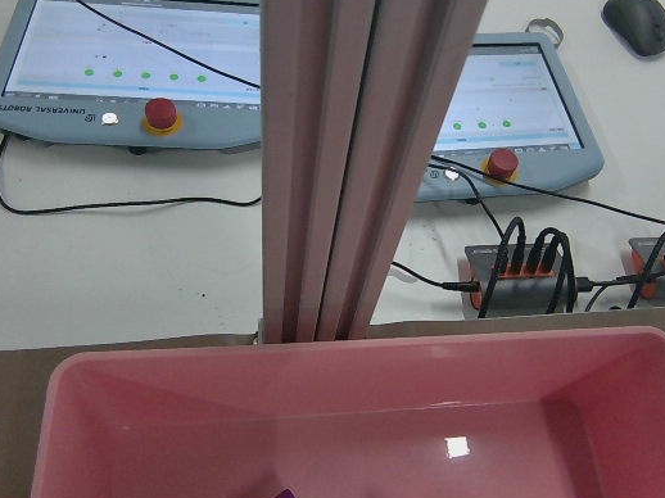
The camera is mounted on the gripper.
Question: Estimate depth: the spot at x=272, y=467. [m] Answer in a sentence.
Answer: I'd say 0.376 m.

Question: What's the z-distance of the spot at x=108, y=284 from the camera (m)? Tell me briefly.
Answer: Roughly 0.526 m from the viewpoint.

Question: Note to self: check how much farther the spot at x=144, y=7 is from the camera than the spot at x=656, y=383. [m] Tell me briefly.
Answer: Roughly 0.273 m farther from the camera.

